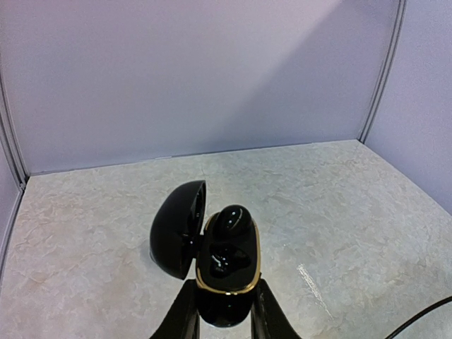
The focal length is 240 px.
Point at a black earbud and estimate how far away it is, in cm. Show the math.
Location: (234, 222)
Edge pixels: (213, 227), (250, 216)
Apparent size = sqrt((250 - 213)^2 + (227 - 216)^2) = 39 px
Actual size ≈ 1.5 cm
Depth = focal length * actual size / apparent size = 240 * 1.5 / 39 = 9.2 cm
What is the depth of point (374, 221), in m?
0.48
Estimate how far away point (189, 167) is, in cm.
56.9
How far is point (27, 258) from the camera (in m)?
0.29
